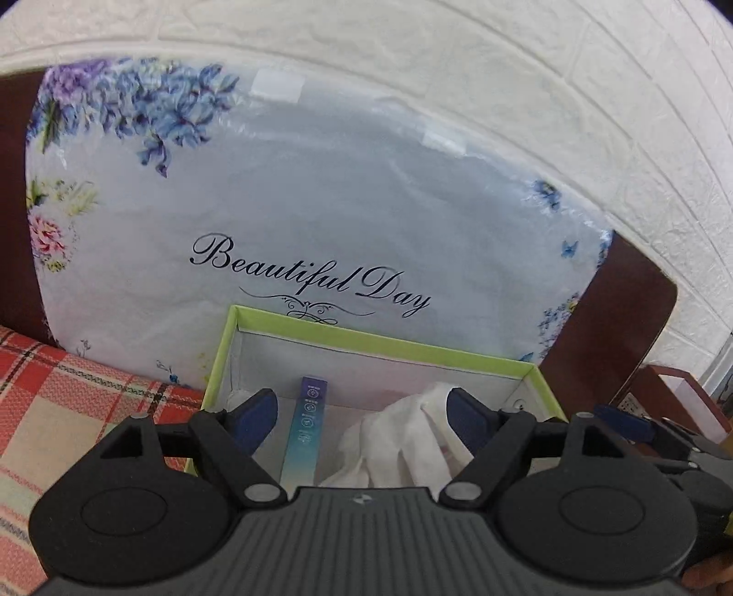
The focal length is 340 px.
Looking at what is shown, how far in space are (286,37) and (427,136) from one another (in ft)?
0.367

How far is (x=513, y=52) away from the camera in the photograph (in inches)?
6.78

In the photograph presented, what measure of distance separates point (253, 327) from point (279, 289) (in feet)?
0.123

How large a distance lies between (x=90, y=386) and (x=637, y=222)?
543mm

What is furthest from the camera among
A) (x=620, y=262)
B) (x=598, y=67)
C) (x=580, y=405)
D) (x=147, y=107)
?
(x=580, y=405)

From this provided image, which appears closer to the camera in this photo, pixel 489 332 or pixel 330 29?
pixel 330 29

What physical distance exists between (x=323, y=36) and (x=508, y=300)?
0.786ft

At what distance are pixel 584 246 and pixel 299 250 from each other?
23.1 cm

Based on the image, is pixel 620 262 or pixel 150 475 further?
pixel 620 262

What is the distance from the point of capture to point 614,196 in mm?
241

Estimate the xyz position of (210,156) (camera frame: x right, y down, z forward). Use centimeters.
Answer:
(-9.0, -9.2, 17.4)

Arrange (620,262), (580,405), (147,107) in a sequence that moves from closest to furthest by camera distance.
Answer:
(147,107), (620,262), (580,405)

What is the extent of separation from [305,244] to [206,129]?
98mm

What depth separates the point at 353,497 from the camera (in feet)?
0.198

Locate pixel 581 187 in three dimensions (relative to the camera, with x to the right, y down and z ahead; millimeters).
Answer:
(189, -106, 235)

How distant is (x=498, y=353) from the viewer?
0.958ft

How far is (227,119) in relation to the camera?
0.539 ft

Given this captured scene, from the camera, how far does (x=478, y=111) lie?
0.198 metres

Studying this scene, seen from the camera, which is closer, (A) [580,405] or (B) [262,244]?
(B) [262,244]

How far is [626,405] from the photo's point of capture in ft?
1.304

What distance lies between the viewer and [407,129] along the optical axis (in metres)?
0.183

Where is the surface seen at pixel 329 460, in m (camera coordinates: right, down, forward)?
(-0.026, 0.119, 0.252)

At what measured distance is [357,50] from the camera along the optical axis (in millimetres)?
169
